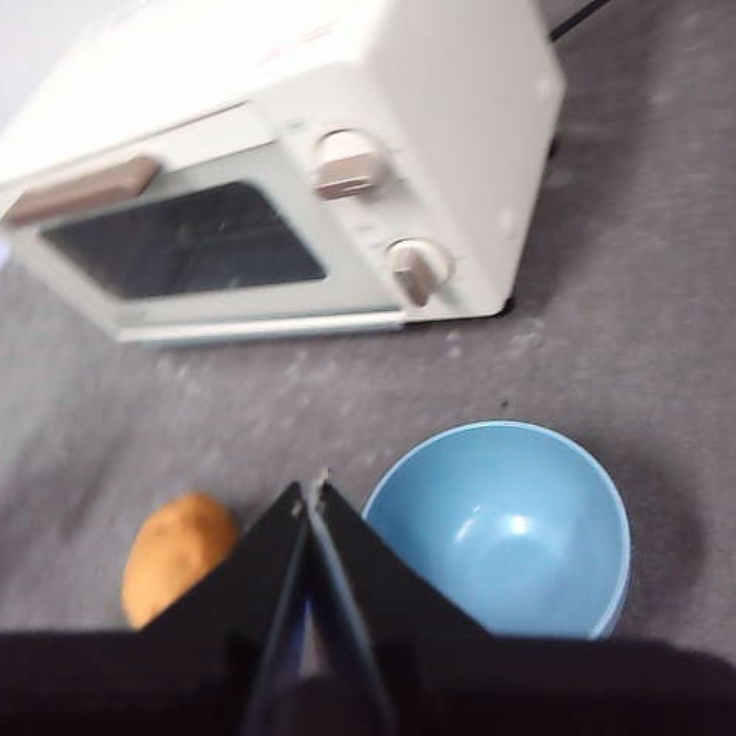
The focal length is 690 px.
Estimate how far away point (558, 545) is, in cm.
32.9
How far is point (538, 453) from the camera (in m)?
0.321
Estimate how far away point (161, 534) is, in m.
0.401
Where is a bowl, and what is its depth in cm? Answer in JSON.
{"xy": [500, 512], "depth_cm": 35.0}
